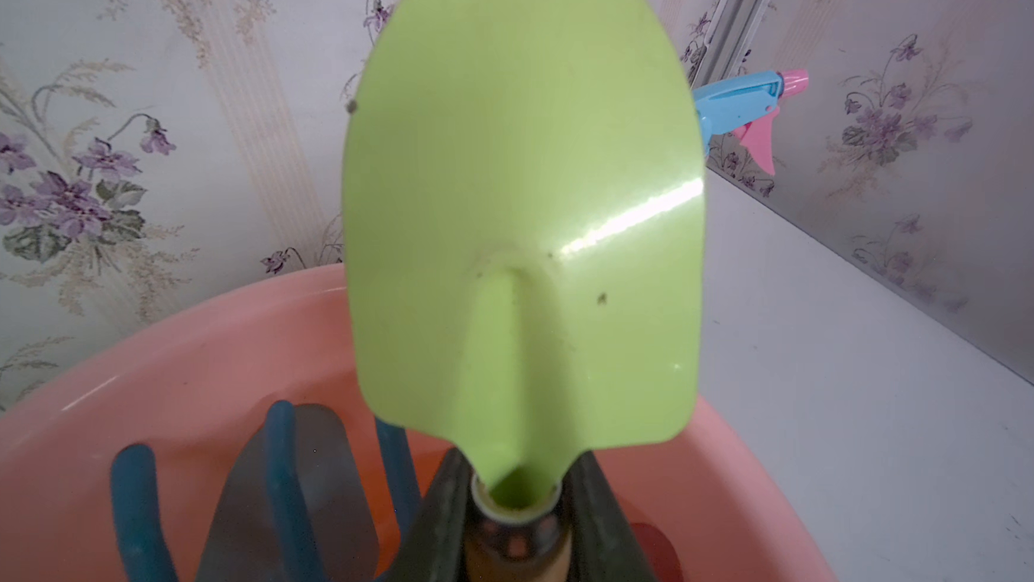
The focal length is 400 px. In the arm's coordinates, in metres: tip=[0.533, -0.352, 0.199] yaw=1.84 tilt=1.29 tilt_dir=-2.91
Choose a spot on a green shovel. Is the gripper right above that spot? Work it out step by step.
Green shovel: pixel (525, 168)
Spot straight below the gripper: (524, 465)
Offset right in the image ≈ -0.007 m
Offset up in the image ≈ 0.025 m
Image right, in the arm's axes = (cos(yaw), sin(yaw)) = (cos(1.84), sin(1.84)) = (-0.266, 0.964)
Image up, in the arm's axes = (-sin(yaw), cos(yaw)) = (-0.964, -0.266)
Move = offset right × image right + offset up × image up = -0.007 × (-0.266, 0.964) + 0.025 × (-0.964, -0.266) = (-0.022, -0.013) m
Goal = tip + move = (0.533, -0.352) + (-0.022, -0.013) = (0.511, -0.365) m
Distance to move = √((-0.022)² + (-0.013)²) = 0.026 m
Lined up (within 0.02 m)? 0.026 ≥ 0.02, so no
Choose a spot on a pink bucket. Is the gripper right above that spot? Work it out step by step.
Pink bucket: pixel (182, 388)
Spot straight below the gripper: (524, 465)
Offset right in the image ≈ -0.099 m
Offset up in the image ≈ 0.023 m
Image right, in the arm's axes = (cos(yaw), sin(yaw)) = (cos(1.84), sin(1.84)) = (-0.266, 0.964)
Image up, in the arm's axes = (-sin(yaw), cos(yaw)) = (-0.964, -0.266)
Move = offset right × image right + offset up × image up = -0.099 × (-0.266, 0.964) + 0.023 × (-0.964, -0.266) = (0.004, -0.102) m
Goal = tip + move = (0.533, -0.352) + (0.004, -0.102) = (0.537, -0.454) m
Distance to move = √(0.004² + (-0.102)²) = 0.102 m
Lined up (within 0.02 m)? 0.102 ≥ 0.02, so no
